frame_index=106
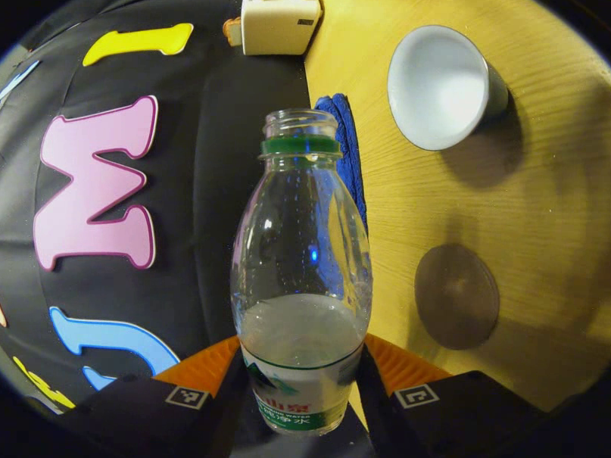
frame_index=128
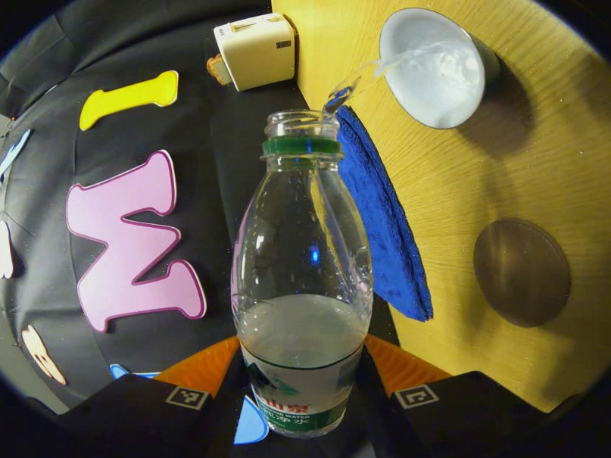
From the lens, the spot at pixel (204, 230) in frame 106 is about 16.0 inches away.
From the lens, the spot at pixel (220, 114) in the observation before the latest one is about 16.0 inches away.
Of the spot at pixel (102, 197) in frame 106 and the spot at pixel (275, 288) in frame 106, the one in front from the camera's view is the spot at pixel (275, 288) in frame 106.
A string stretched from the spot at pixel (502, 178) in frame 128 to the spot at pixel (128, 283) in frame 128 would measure 21.6 inches.
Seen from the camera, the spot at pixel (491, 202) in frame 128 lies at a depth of 5.8 inches.
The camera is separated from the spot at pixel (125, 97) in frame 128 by 16.4 inches.
